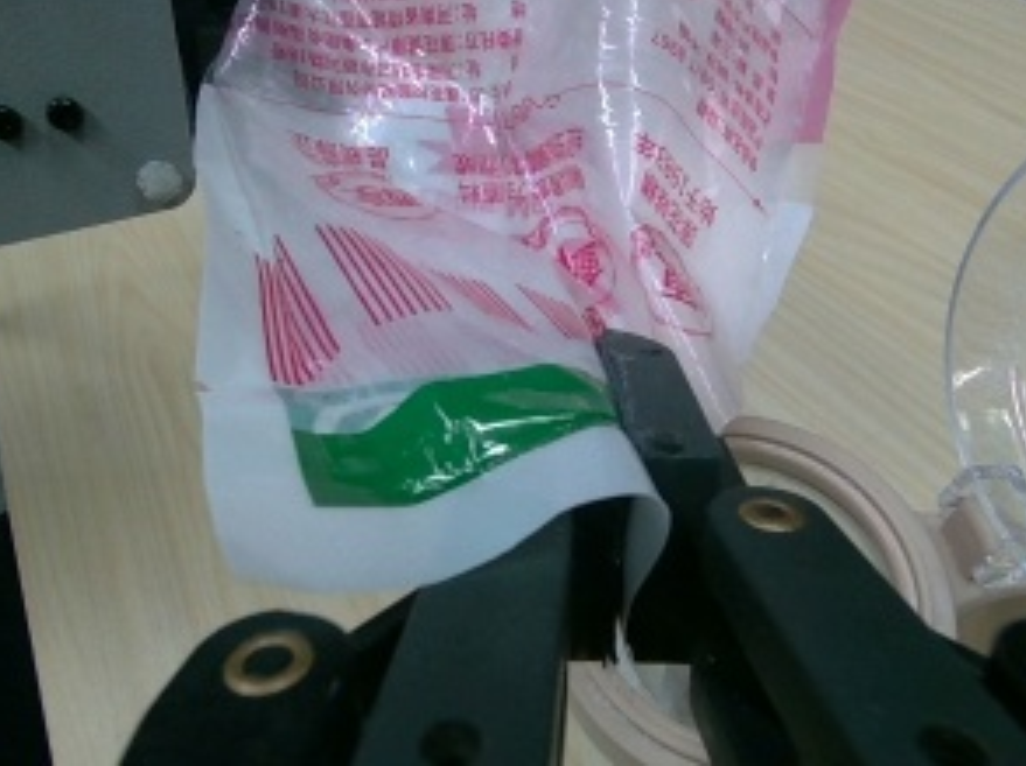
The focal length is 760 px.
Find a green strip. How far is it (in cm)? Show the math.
Position in the image: (474, 421)
Edges: (310, 484), (593, 382)
Size in the image = √((593 − 310)² + (484 − 382)²) = 301 px
Physical size ≈ 3.3 cm
Distance from the camera = focal length × physical size / size in the image = 760 × 3.3 / 301 = 8.3 cm
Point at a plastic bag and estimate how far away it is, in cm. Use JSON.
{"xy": [516, 103], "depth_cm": 12.7}
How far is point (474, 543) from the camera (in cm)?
7.0
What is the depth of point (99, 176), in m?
0.102
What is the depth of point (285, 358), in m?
0.087
